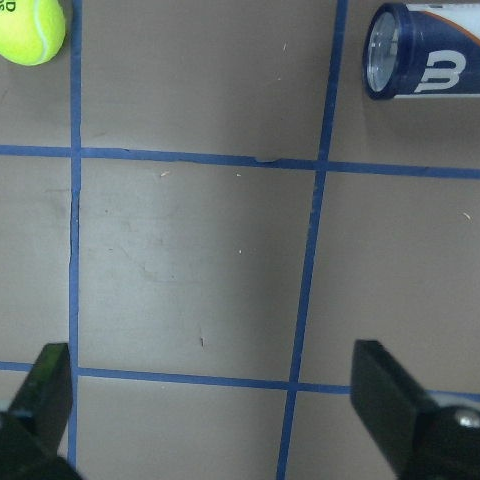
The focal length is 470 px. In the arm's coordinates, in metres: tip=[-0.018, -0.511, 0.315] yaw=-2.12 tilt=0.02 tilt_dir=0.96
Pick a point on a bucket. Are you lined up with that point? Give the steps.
Bucket: pixel (433, 50)
Where the gripper would land: (201, 212)
Error right in the picture: about 0.179 m
Error up in the picture: about 0.134 m
Picture right, in the arm's axes = (cos(yaw), sin(yaw)) = (cos(-2.12), sin(-2.12)) = (-0.522, -0.853)
Picture up, in the arm's axes = (-sin(yaw), cos(yaw)) = (0.853, -0.522)
Move = error right * picture right + error up * picture up = 0.179 * (-0.522, -0.853) + 0.134 * (0.853, -0.522) = (0.021, -0.223) m
Goal = tip + move = (-0.018, -0.511) + (0.021, -0.223) = (0.003, -0.734) m
Distance to move = sqrt(0.021^2 + (-0.223)^2) = 0.224 m
Lined up (within 0.02 m)? 0.224 >= 0.02, so no
